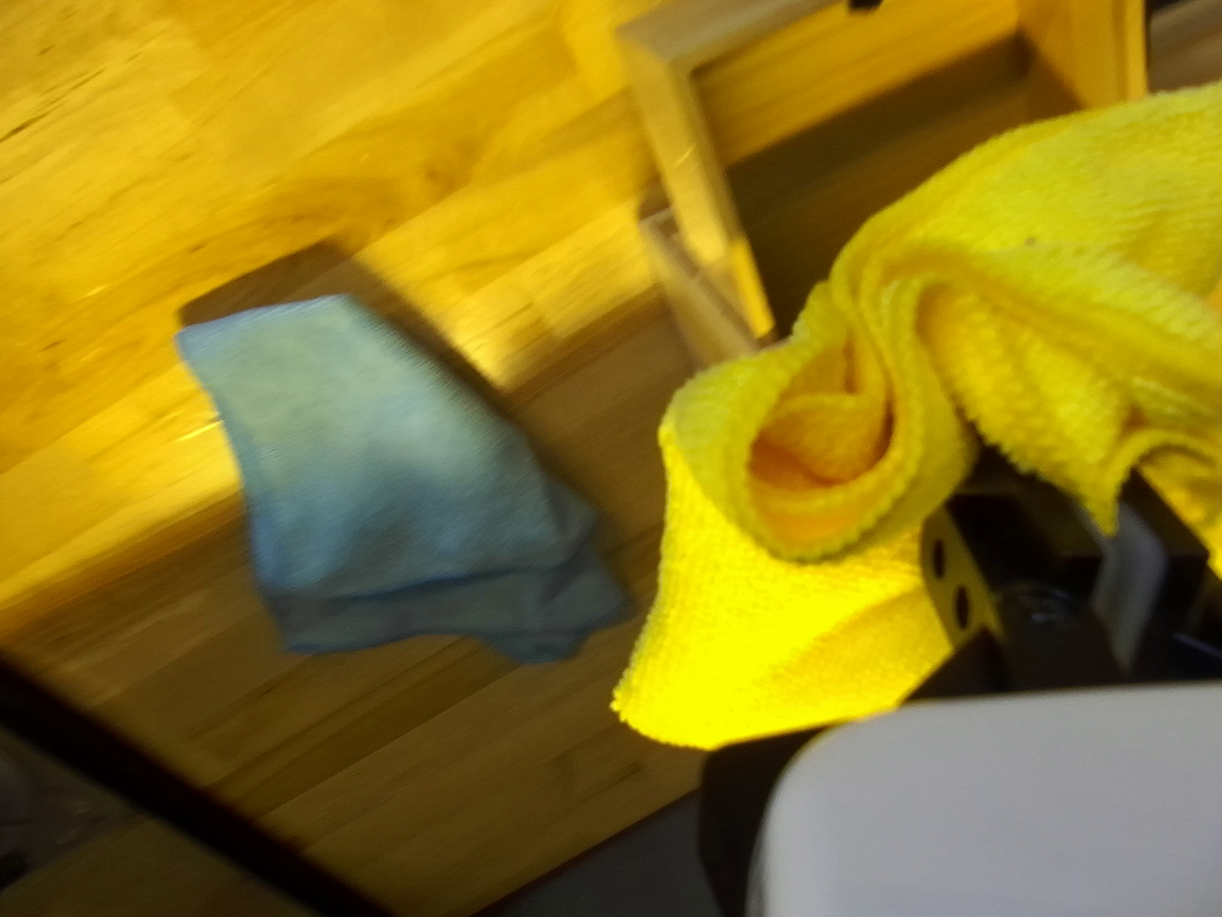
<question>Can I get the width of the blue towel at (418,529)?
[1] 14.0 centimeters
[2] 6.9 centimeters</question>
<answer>[1]</answer>
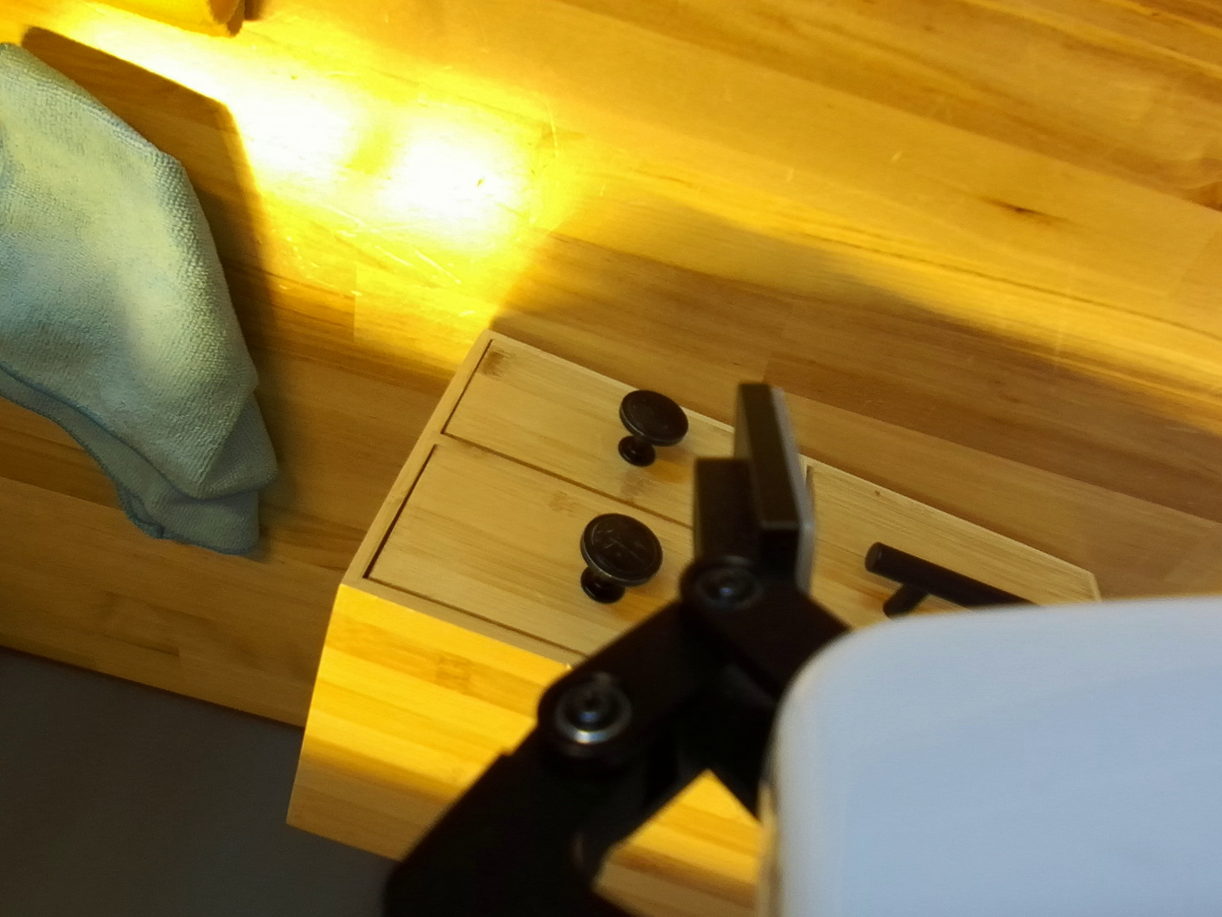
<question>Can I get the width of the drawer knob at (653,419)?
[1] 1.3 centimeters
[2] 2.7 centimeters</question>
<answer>[2]</answer>
